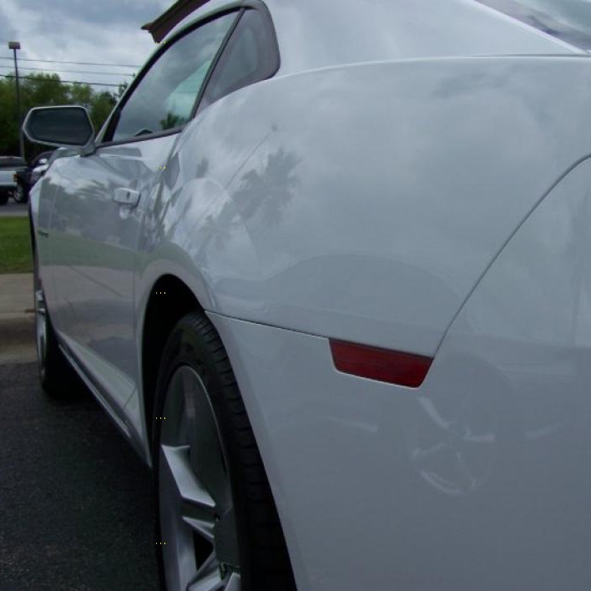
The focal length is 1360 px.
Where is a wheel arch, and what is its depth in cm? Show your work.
Position in the image: (158, 333)
Edges: (147, 450), (173, 275)
Span in pixels = √((173 − 147)² + (450 − 275)²) = 177 px
True span ≈ 39.1 cm
Depth = focal length × true span ÷ span in pixels = 1360 × 39.1 ÷ 177 = 300.4 cm
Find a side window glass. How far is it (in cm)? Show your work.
Position in the image: (171, 83)
Edges: (125, 139), (233, 12)
Span in pixels = √((233 − 125)² + (139 − 12)²) = 167 px
True span ≈ 44.0 cm
Depth = focal length × true span ÷ span in pixels = 1360 × 44.0 ÷ 167 = 358.3 cm
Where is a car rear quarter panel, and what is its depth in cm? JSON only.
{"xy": [399, 180], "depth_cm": 227.1}
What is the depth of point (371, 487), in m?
2.261
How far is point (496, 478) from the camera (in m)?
2.136
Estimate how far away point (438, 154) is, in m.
2.236
